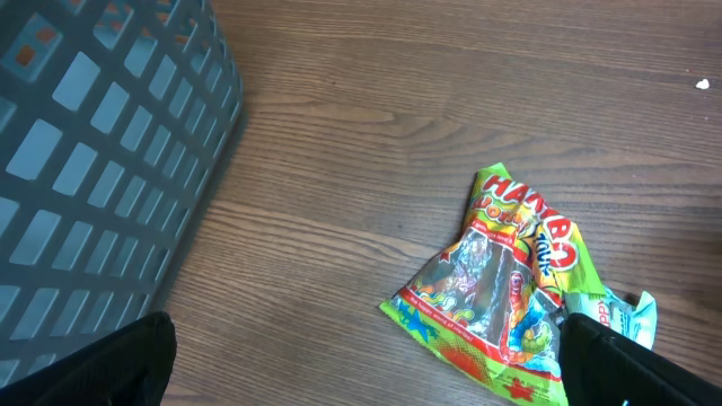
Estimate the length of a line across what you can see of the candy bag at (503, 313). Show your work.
Actual span: about 13.5 cm
Edge pixels: (462, 370), (571, 222)
Apparent span = sqrt((571 - 462)^2 + (370 - 222)^2) = 184 px
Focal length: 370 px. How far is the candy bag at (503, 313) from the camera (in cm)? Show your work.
Depth = focal length * actual span / apparent span = 370 * 13.5 / 184 = 27.1 cm
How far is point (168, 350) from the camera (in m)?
0.083
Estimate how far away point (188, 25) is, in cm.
23.4
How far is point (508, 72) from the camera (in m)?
0.365
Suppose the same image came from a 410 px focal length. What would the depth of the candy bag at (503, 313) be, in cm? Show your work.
Depth = focal length * actual span / apparent span = 410 * 13.5 / 184 = 30.1 cm
